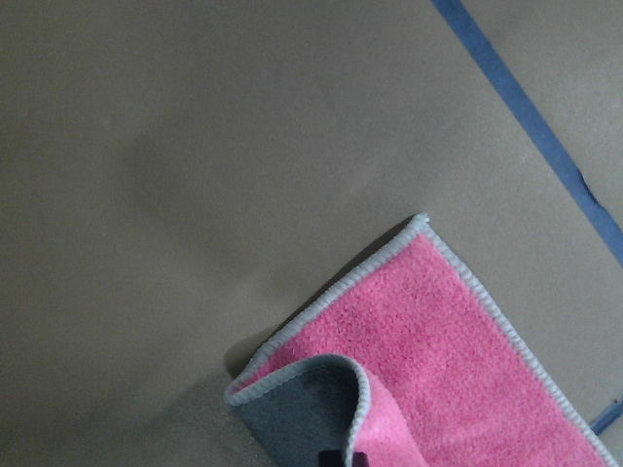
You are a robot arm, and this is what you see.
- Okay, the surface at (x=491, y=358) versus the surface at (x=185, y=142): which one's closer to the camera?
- The surface at (x=185, y=142).
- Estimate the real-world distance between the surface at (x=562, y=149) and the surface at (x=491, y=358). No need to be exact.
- 103 mm.
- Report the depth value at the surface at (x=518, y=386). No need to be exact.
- 220 mm.
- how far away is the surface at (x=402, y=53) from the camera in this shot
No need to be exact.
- 193 mm.
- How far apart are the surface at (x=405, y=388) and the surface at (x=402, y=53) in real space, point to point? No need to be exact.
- 150 mm.
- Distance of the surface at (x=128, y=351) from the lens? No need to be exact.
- 195 mm.
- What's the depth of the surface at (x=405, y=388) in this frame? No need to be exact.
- 210 mm.
